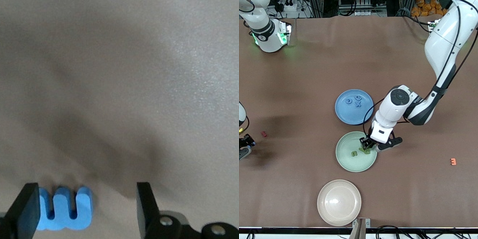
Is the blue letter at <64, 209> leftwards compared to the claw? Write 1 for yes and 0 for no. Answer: 1
